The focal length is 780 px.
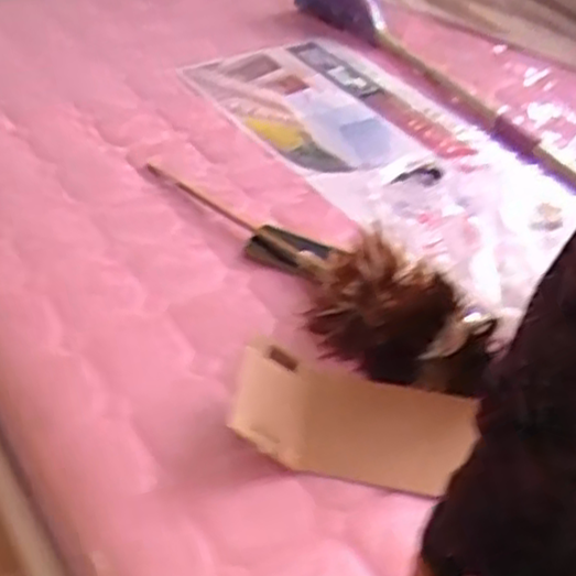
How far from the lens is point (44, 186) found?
1120mm

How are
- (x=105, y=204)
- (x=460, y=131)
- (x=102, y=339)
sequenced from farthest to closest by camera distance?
1. (x=460, y=131)
2. (x=105, y=204)
3. (x=102, y=339)

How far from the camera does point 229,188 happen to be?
3.898 feet

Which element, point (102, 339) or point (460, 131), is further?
point (460, 131)

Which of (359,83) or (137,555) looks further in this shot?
(359,83)

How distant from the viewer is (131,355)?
3.028ft

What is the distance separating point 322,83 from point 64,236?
598mm

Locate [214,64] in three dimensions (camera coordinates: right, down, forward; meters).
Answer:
(-0.134, -0.399, 1.419)

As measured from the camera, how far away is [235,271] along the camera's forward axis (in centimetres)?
105.2

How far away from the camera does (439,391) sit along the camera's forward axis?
91.8cm

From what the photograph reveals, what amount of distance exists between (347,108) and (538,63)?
0.481 meters

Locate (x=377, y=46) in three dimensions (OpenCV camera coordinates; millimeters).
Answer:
(170, -466, 1564)

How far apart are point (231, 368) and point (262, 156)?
1.437 ft

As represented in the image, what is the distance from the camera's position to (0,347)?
3.007ft

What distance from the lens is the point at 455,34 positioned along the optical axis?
1678 mm

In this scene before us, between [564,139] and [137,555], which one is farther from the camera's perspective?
[564,139]

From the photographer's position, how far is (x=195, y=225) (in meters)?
1.098

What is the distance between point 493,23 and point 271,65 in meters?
0.577

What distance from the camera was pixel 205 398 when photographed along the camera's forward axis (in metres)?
0.903

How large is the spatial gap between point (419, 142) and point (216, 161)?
1.125ft

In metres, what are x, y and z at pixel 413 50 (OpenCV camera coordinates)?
(0.242, -0.462, 1.578)

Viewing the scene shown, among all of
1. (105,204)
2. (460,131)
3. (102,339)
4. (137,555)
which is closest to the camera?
(137,555)

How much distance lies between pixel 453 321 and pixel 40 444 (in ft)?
1.599
